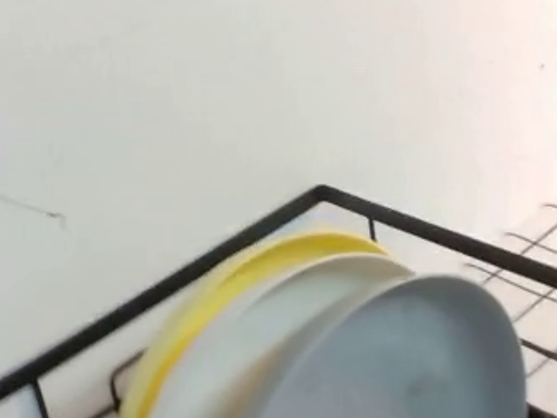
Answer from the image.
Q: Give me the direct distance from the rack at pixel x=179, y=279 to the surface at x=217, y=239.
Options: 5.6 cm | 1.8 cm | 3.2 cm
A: 3.2 cm
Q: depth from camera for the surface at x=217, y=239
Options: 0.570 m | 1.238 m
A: 0.570 m
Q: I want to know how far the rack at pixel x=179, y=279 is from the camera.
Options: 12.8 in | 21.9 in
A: 21.9 in
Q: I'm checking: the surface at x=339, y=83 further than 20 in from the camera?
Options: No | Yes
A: Yes
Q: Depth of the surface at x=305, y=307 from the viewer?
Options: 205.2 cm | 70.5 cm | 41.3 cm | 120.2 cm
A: 41.3 cm
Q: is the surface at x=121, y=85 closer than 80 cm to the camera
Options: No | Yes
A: Yes
